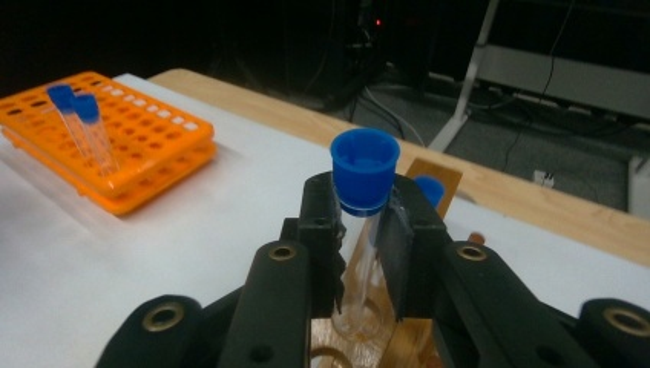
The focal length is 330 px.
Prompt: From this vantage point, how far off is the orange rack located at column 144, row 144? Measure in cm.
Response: about 31.9 centimetres

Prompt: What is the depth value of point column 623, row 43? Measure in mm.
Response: about 1405 millimetres

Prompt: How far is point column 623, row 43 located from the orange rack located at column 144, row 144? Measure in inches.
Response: about 74.2 inches

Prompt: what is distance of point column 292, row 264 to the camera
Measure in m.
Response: about 0.066 metres

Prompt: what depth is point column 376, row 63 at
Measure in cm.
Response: about 195.8 centimetres

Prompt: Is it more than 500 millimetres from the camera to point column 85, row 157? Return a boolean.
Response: false

